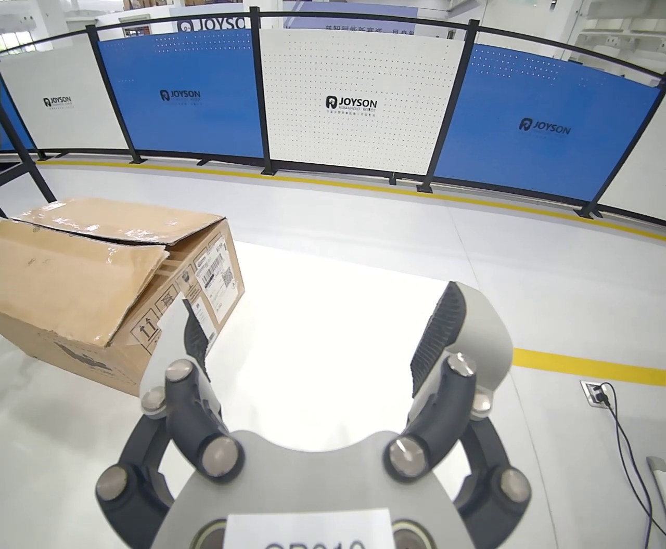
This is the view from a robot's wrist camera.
The distance from the camera to point (x=157, y=169) is 7.9 feet.
Point (x=162, y=165) appears at a camera distance of 8.1 feet.
The box at (x=104, y=281) sits 0.9 feet from the camera.
In this image, the depth of point (x=332, y=222) is roughly 6.0 feet.
The camera is separated from point (x=562, y=104) by 5.6 feet.
Point (x=161, y=167) sits 8.0 feet from the camera.
